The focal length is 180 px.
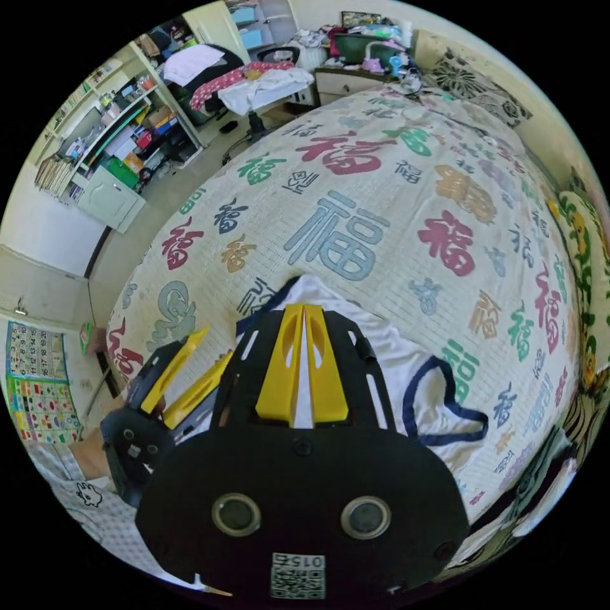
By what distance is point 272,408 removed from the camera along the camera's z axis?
60mm

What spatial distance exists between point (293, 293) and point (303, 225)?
0.104 metres

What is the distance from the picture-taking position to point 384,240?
225mm

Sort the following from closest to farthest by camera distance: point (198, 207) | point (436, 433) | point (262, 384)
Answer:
point (262, 384) → point (436, 433) → point (198, 207)

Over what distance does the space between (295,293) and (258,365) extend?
16.1 centimetres

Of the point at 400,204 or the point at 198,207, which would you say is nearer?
the point at 400,204

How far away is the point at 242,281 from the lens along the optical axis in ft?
0.797

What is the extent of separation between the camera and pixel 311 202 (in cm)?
25.0

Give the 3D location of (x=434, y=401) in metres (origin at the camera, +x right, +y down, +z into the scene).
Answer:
(0.165, 0.118, 0.177)

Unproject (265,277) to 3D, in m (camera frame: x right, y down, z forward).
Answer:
(-0.056, -0.044, 0.239)

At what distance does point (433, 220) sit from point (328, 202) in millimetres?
171

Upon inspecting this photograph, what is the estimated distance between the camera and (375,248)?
22.5cm

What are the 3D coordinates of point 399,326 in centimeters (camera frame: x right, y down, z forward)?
(11.7, 2.2, 20.4)

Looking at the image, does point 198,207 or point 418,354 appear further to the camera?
point 198,207

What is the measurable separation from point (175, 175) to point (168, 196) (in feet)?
0.846

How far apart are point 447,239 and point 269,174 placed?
0.330 m

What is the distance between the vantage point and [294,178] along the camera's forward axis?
0.870 feet

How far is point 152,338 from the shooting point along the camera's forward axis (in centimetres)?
25.4

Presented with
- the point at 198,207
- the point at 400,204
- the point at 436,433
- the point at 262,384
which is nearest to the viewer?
the point at 262,384

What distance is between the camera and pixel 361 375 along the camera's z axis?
71mm

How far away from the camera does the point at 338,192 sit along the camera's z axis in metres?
0.247

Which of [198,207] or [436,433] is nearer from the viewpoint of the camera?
[436,433]

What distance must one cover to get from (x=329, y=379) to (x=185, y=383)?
27.4 cm
